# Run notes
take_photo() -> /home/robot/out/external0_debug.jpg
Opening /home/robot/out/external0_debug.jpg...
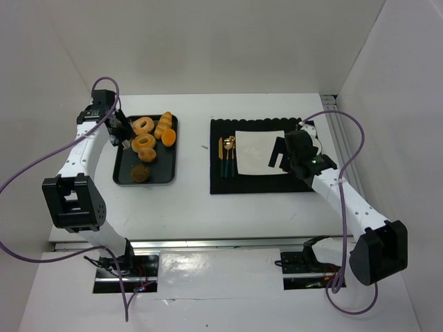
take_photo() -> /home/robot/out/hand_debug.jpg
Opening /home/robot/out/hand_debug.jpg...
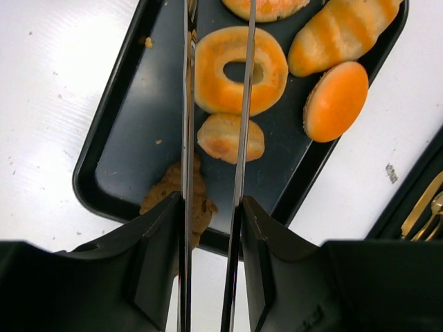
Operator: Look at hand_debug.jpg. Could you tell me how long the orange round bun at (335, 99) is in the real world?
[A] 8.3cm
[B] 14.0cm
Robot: A
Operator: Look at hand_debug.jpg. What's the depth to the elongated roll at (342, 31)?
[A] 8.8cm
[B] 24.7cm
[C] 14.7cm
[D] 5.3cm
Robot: B
